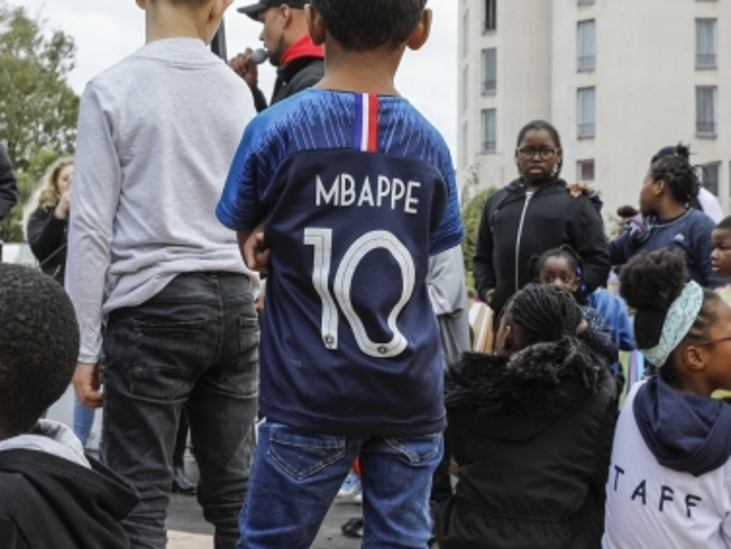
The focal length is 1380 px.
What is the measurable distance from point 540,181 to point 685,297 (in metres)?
2.39

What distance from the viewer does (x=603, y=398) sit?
5.21 metres

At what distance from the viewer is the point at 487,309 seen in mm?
7912

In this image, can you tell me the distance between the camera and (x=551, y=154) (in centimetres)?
734

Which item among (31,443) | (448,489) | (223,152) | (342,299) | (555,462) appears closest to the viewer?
(31,443)

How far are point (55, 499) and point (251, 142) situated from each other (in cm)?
119

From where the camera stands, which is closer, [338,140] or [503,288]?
[338,140]

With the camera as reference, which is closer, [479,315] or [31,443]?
[31,443]

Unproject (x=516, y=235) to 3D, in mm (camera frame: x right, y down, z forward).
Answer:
(796, -205, 7344)

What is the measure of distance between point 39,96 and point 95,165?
141 ft

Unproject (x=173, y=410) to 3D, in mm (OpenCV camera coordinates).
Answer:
(-493, 349, 3531)

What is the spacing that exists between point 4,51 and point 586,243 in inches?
1617

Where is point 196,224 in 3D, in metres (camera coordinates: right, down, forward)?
(-0.44, -0.13, 3.61)

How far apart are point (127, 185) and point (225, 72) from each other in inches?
16.8

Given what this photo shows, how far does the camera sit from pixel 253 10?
4.55m

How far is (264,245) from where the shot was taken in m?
3.11

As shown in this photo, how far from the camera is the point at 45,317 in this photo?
232cm

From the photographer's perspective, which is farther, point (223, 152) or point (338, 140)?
point (223, 152)

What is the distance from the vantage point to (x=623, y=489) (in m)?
5.00

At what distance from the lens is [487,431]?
516 centimetres

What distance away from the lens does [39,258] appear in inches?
330

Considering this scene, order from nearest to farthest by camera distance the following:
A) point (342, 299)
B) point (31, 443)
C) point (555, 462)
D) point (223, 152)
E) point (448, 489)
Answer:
point (31, 443), point (342, 299), point (223, 152), point (555, 462), point (448, 489)

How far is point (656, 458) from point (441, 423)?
6.52 ft
